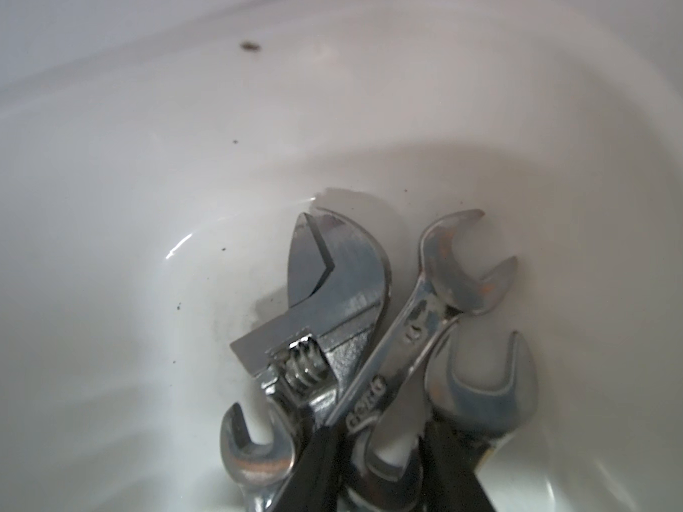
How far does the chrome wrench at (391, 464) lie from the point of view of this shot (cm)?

9.8 cm

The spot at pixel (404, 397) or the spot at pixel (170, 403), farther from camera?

The spot at pixel (170, 403)

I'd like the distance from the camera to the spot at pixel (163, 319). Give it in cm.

12.2 cm

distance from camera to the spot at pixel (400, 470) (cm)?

9.0 cm

